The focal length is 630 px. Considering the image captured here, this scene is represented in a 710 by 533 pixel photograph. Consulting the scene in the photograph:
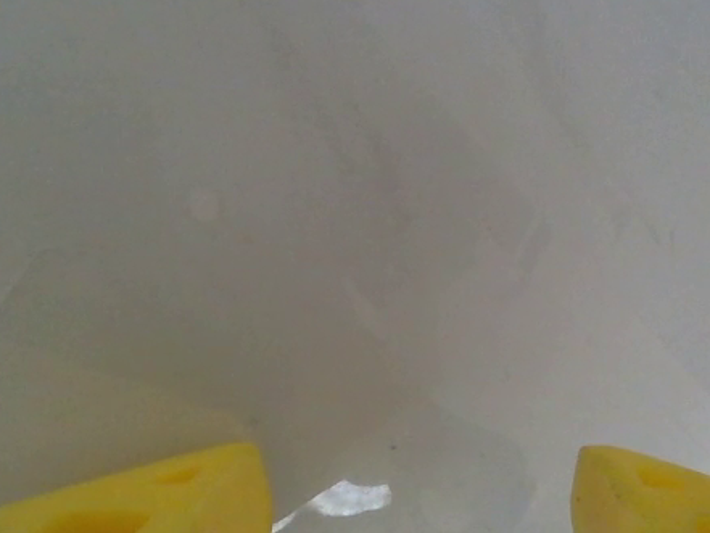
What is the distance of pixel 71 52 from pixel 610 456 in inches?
3.30

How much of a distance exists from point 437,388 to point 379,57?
5.3 cm

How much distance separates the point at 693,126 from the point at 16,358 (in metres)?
0.123

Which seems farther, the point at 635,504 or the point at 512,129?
the point at 512,129

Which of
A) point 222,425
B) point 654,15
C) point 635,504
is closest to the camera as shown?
point 635,504

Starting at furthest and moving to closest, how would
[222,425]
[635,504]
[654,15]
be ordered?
[654,15], [222,425], [635,504]

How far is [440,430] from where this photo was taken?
0.344ft

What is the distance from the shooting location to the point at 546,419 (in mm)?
115

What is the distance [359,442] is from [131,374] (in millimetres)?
36

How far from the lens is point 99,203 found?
0.079m

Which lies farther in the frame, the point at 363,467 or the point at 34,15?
the point at 363,467

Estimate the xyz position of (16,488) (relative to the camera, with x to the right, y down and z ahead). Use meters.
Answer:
(-0.041, 0.027, 0.079)

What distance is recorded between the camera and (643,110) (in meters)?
0.115

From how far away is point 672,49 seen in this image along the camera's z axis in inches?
4.59

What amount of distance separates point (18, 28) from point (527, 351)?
8.8cm

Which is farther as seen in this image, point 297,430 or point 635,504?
point 297,430

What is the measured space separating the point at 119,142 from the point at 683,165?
0.342ft

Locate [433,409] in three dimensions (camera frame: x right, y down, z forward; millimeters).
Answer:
(13, 24, 104)

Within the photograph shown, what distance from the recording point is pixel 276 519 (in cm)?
9.3

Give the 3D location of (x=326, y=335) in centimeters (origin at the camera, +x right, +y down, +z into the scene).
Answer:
(-0.4, 1.0, 9.4)

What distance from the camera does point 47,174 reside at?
0.076m

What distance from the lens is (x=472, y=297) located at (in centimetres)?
10.4

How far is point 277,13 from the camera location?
84 mm
